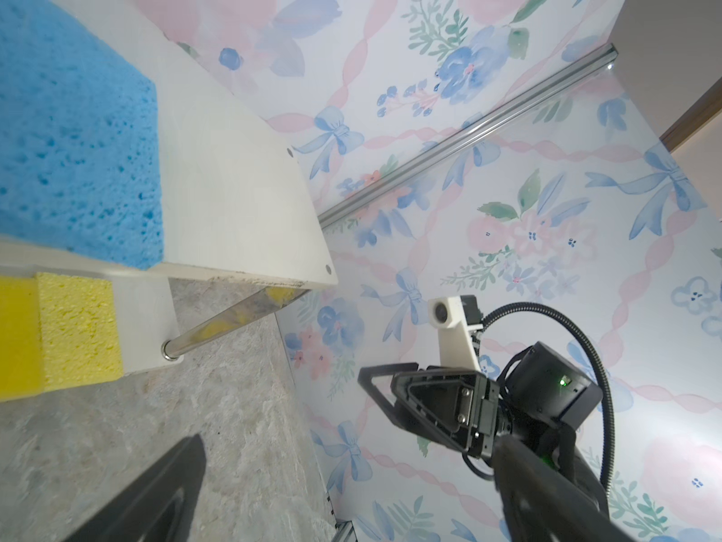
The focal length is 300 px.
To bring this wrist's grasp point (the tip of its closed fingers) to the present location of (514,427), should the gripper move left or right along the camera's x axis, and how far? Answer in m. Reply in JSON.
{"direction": "right", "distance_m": 0.166}

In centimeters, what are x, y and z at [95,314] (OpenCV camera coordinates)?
(-32.6, 5.0, 35.6)

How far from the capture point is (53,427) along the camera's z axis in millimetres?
341

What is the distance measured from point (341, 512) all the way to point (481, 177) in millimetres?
885

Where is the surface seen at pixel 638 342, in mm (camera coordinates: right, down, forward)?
(538, 130, 611)

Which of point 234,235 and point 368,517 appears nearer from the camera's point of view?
point 234,235

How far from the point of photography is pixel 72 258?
127 mm

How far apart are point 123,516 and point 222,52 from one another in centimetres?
47.7

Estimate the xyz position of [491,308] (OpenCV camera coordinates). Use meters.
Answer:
(0.301, 0.082, 0.718)

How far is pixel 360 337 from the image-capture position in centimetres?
82.6

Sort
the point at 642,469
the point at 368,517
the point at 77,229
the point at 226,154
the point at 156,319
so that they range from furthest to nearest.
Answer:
the point at 368,517, the point at 642,469, the point at 156,319, the point at 226,154, the point at 77,229

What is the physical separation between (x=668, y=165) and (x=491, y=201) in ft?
1.047

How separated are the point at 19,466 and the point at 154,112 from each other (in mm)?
396

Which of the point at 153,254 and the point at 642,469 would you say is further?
the point at 642,469

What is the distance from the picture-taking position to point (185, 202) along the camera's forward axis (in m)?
0.194

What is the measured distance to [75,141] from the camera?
12.9cm

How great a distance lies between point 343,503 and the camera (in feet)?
2.589

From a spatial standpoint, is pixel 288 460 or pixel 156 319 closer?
pixel 156 319

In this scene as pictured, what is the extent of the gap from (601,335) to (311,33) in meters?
0.732

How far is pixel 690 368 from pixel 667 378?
1.50 inches

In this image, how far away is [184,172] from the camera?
0.667ft

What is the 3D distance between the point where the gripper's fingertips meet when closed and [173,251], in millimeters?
144

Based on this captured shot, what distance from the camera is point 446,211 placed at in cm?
78.3

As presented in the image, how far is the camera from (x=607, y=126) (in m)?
0.681

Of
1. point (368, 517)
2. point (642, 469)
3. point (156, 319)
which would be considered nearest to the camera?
point (156, 319)

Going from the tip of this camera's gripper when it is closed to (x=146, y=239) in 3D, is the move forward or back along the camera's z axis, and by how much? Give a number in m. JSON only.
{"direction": "forward", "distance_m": 0.050}

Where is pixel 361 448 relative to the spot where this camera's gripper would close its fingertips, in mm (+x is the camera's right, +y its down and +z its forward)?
(5, 383, 696)
